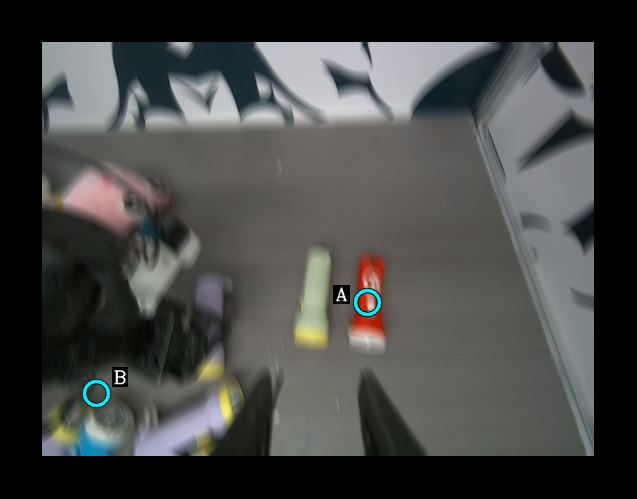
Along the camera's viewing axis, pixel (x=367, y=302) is 30.7cm out.
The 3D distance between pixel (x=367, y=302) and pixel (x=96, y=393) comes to 38.7cm.
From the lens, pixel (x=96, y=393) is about 31.8cm away.
